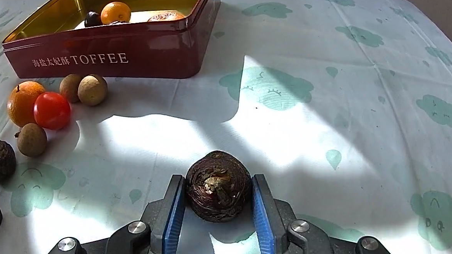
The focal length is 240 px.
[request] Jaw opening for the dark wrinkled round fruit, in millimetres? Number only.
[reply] 33
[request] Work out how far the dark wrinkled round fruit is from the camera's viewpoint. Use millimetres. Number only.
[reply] 107
